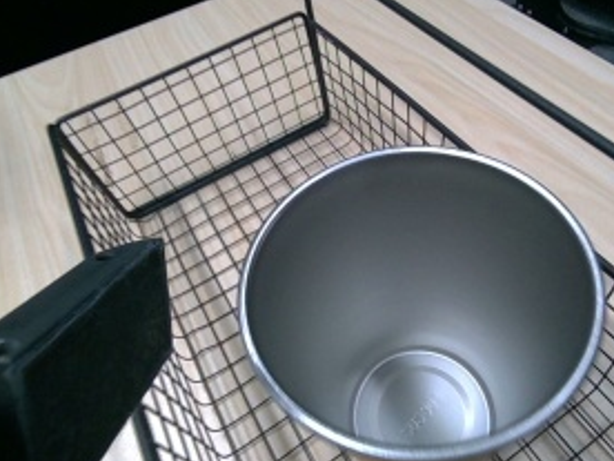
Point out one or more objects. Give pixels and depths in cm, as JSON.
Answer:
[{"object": "cup", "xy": [421, 308], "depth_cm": 18.6}]

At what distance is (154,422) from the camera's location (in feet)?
0.742

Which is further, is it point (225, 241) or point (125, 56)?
point (125, 56)

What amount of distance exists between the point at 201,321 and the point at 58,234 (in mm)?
122

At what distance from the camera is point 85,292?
0.071 m

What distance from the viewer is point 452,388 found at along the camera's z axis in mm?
195

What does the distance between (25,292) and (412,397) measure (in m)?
0.223

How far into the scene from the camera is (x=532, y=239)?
0.423 ft

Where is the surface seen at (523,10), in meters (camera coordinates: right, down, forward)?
(0.622, -0.633, 1.311)

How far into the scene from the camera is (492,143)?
0.945 feet

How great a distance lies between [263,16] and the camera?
0.433m

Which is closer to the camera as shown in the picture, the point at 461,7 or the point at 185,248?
the point at 185,248

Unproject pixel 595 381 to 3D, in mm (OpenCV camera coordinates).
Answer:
(121, 64, 193)

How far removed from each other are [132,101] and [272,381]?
33.7 cm

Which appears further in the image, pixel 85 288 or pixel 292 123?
pixel 292 123

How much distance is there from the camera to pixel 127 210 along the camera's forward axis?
31.3cm

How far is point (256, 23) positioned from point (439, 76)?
181mm

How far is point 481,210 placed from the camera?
0.464 feet
